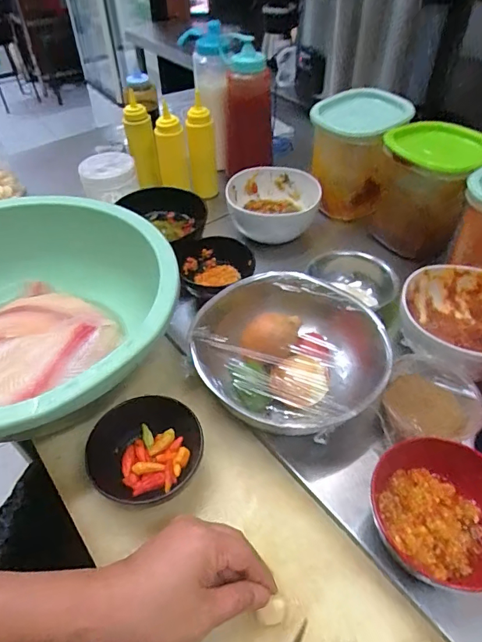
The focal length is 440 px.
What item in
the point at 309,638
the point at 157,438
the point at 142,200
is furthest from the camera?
the point at 142,200

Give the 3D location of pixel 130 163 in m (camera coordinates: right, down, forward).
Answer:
(-0.177, -0.254, 0.705)

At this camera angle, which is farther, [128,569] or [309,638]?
[309,638]

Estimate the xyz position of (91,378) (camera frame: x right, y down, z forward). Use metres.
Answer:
(-0.131, 0.051, 0.384)

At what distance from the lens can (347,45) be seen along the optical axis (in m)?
0.965

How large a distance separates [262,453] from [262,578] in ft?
0.426

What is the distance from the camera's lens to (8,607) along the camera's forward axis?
28.4 cm

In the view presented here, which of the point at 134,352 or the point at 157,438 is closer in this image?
the point at 134,352

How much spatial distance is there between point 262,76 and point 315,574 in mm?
703

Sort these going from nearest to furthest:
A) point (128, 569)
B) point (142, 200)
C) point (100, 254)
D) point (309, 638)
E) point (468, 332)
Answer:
point (128, 569) → point (309, 638) → point (468, 332) → point (100, 254) → point (142, 200)

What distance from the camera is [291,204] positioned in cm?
75.3

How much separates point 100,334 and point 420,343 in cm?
38.8

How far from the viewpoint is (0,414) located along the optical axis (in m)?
0.360

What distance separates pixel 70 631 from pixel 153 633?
5.4cm

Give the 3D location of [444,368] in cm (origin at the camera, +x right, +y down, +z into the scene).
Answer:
(22.4, 5.3, 48.2)

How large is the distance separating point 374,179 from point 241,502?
1.713 ft

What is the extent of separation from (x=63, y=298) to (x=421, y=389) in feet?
1.499

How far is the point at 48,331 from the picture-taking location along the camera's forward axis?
0.542 meters

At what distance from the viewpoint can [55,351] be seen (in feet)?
1.725

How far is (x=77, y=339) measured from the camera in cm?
54.2

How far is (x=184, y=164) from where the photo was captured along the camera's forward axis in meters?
0.802

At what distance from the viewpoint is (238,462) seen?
45.6cm

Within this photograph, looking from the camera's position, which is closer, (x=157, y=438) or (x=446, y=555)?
(x=446, y=555)
